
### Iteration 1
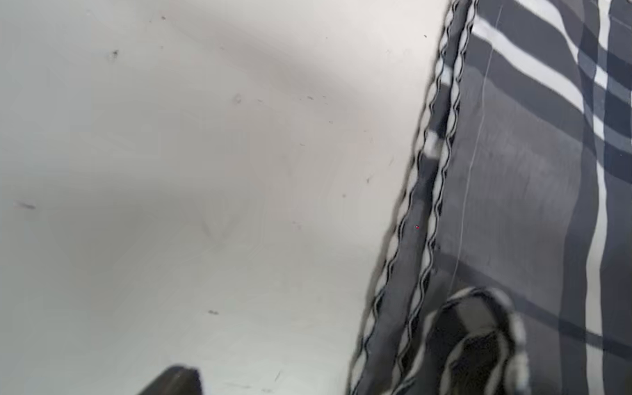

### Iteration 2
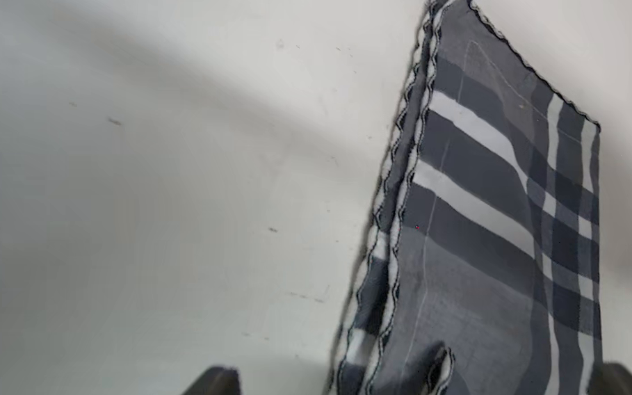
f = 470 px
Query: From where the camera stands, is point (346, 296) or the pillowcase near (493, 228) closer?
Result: point (346, 296)
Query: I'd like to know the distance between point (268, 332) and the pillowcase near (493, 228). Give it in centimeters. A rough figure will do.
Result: 14 cm
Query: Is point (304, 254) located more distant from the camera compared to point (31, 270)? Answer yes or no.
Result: yes
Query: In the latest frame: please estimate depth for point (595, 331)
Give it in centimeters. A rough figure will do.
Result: 30 cm
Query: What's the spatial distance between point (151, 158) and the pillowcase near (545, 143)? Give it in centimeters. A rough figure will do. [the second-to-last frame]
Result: 22 cm
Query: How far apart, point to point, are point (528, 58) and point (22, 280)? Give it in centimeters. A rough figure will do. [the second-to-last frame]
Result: 27 cm
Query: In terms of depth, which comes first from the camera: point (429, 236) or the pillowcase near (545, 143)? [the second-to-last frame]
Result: point (429, 236)
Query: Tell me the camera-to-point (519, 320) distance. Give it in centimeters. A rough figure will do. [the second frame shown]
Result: 25 cm
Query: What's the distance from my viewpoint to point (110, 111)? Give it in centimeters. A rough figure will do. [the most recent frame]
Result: 16 cm
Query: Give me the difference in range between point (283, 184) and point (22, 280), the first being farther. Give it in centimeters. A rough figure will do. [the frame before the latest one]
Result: 4 cm
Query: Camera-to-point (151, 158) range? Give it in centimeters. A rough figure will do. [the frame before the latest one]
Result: 18 cm
